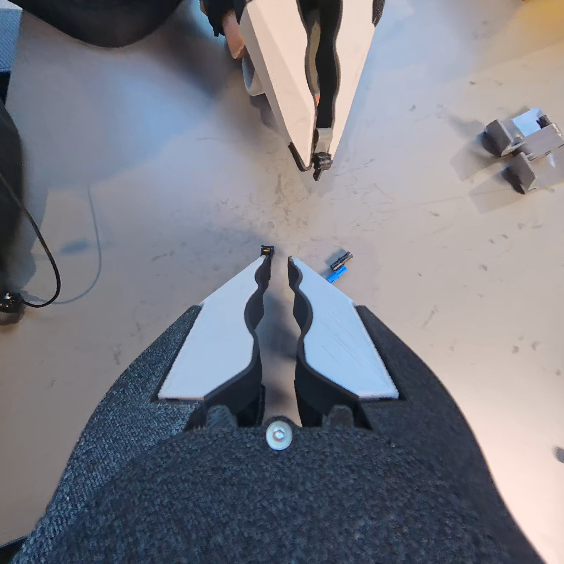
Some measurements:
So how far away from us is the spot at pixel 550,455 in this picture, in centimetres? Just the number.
14.0
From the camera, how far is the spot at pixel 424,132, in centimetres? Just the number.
17.6
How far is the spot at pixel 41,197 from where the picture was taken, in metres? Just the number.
0.173
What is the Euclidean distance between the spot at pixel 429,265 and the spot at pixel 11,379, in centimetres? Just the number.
28.4
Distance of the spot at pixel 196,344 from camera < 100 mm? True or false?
True.
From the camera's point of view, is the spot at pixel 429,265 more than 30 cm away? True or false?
False.
